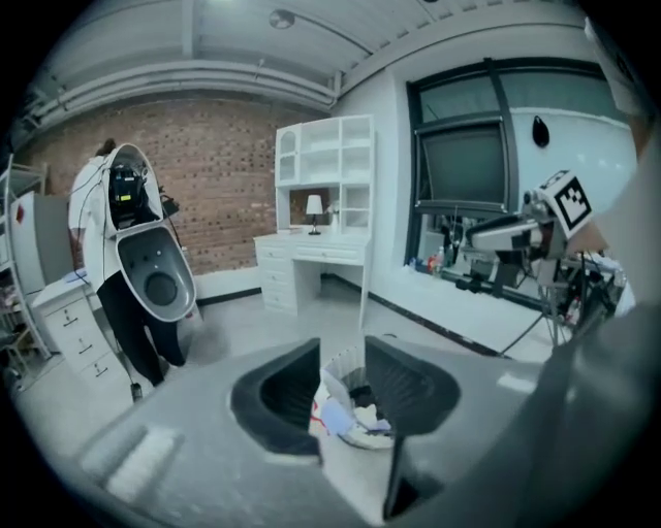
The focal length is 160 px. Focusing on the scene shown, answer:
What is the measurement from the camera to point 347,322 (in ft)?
4.377

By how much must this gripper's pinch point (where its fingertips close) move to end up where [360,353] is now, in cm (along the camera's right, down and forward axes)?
(9.4, 34.3, 49.1)

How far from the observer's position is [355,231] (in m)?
1.533

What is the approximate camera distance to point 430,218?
1539 mm

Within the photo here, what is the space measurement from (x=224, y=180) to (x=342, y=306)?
5.923 ft

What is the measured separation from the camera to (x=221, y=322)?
119.2 cm

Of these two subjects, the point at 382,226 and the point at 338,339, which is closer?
the point at 338,339

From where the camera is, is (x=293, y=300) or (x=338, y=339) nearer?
(x=338, y=339)

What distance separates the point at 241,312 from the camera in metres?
1.370

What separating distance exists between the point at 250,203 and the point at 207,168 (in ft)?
1.942

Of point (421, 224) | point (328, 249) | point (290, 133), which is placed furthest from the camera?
point (421, 224)

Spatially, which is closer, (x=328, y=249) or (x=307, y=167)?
(x=328, y=249)

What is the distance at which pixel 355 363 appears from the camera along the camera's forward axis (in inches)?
23.35

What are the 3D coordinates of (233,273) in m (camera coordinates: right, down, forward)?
(-1.160, 0.157, 1.574)

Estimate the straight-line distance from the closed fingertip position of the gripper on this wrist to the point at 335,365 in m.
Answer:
0.530

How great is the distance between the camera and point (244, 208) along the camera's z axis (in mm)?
1511

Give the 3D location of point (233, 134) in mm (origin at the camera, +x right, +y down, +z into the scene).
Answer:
(-1084, -1327, 1202)

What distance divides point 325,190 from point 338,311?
53.24 inches

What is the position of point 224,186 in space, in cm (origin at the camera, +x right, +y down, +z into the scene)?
(-116.0, -76.6, 132.4)

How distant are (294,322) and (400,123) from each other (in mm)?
2090

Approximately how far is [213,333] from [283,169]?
1.652 meters

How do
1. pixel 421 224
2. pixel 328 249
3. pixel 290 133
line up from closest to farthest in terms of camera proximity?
pixel 328 249 → pixel 290 133 → pixel 421 224

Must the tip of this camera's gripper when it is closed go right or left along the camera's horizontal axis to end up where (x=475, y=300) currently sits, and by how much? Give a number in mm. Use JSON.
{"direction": "right", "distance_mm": 1072}

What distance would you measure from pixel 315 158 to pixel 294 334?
1.667 m

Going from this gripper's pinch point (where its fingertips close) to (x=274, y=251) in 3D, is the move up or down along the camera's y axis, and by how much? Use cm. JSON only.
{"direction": "up", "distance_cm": 12.8}

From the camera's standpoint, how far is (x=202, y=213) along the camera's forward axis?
1.264 m

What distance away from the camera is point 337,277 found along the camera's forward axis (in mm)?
2220
